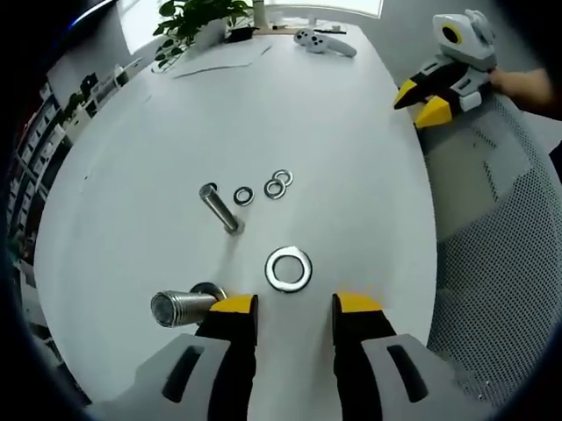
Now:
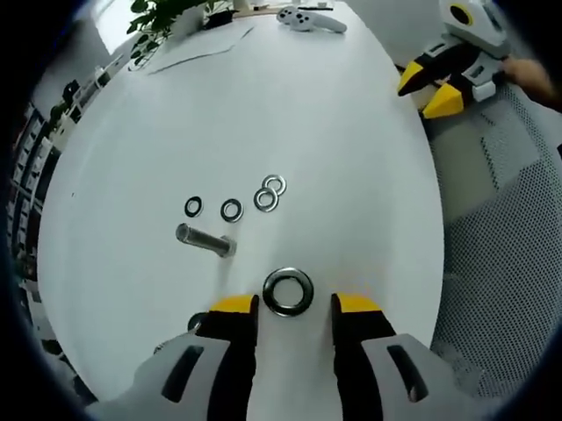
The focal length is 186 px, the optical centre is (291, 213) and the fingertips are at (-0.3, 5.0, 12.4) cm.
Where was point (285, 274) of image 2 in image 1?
[287, 254]
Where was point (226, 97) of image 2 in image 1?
[243, 105]
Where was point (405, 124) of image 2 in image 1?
[401, 137]
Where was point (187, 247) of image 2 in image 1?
[201, 218]
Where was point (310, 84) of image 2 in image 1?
[320, 100]
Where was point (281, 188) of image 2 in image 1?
[289, 180]
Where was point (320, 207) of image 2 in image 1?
[322, 199]
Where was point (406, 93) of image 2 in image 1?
[401, 107]
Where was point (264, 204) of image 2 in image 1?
[273, 192]
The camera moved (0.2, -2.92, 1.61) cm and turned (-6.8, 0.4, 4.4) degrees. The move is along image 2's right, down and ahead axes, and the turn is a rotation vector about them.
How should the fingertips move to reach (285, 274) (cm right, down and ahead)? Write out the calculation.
In image 1: (287, 254)
Lens distortion: small
Without the rotation = (287, 254) rotated by (6.8, -0.4, -4.4) degrees = (288, 232)
Disparity in y = 232 - 274 = -42 px
Pixels from centre = 232 - 213 = 19 px
Depth = (focal length × move down - pixels from centre × move ahead) / disparity = (186 × (-2.92) - 19 × 1.61) / (-42) = (-543.12 - 30.59) / (-42) = -573.71 / (-42) = 13.7 cm
Right of the camera ≈ -0.4 cm
Down from the camera ≈ 4.7 cm
From the fingertips = (right, down, depth) - fingertips = (-0.4, 4.7, 13.7) - (-0.3, 5.0, 12.4) = (-0.1, -0.3, 1.3) cm
Between the fingers? maybe
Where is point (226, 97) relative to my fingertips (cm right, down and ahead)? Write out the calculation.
In image 1: (243, 105)
Lens distortion: too large to triangulate
Depth by eye ≈ 18.9 cm
Right of the camera ≈ -8.2 cm
Down from the camera ≈ -14.5 cm
From the fingertips = (right, down, depth) - fingertips = (-8.2, -14.5, 18.9) - (-0.3, 5.0, 12.4) = (-7.9, -19.5, 6.5) cm
Between the fingers? no
